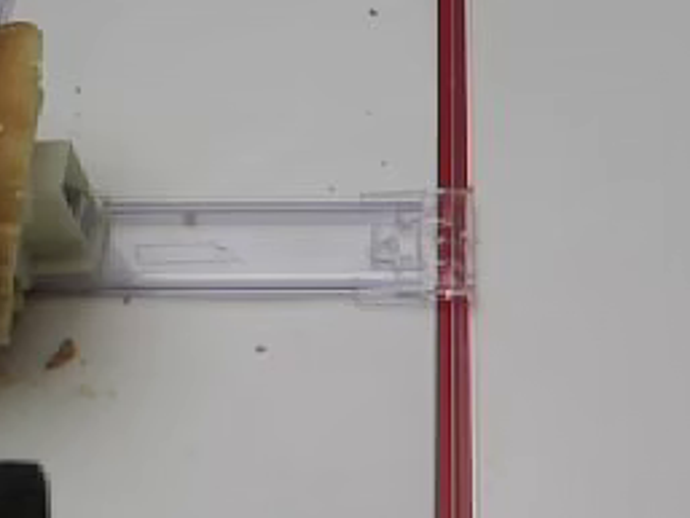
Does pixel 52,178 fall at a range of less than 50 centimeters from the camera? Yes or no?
Yes.

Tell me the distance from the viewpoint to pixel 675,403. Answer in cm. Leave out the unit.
37.2

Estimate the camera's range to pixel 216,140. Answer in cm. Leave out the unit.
43.8

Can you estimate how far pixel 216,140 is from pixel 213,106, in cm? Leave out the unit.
1.6

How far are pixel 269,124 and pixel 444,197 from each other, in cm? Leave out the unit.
6.6

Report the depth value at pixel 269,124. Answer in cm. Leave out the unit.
44.0

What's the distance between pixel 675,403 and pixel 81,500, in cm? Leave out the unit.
16.7

